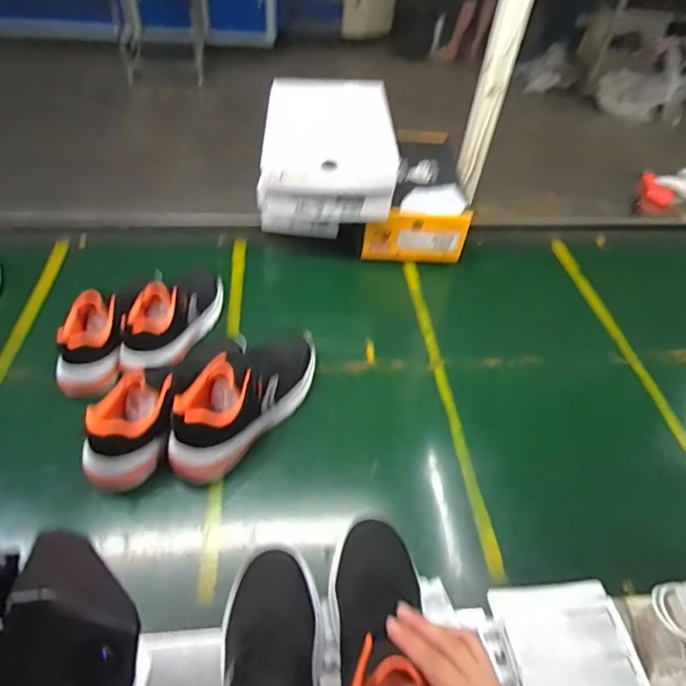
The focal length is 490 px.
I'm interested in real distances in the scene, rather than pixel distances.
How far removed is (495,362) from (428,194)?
13.60 inches

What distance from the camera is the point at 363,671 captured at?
405 millimetres

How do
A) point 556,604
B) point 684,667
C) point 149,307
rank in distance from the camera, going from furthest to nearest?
point 149,307, point 556,604, point 684,667

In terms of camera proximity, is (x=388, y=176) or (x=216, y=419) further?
(x=388, y=176)

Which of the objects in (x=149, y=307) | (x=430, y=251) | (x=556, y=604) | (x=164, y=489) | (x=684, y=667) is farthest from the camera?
(x=430, y=251)

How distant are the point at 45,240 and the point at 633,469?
1.151 meters

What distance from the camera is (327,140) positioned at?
0.826 meters

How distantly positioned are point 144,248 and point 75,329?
1.111 feet

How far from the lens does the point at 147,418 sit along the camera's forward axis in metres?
0.625

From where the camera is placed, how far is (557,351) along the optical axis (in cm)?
84.2

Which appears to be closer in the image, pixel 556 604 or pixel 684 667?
pixel 684 667

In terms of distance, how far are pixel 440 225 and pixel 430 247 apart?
47mm

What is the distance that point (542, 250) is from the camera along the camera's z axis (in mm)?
1061

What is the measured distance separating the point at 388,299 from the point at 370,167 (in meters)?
0.304

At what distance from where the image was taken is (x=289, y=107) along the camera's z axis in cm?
89.3

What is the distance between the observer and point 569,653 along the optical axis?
19.73 inches

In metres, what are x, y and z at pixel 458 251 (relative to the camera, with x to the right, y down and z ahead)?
(0.228, -0.183, 0.964)

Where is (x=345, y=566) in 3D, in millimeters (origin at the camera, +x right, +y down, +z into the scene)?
(3, 236, 526)

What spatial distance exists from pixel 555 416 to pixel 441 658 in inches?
20.73

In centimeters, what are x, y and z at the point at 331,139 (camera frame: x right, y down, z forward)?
(-1.9, -35.1, 82.9)

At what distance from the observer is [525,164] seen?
147.4 cm

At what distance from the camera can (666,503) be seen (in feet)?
2.410

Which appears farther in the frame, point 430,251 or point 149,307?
point 430,251
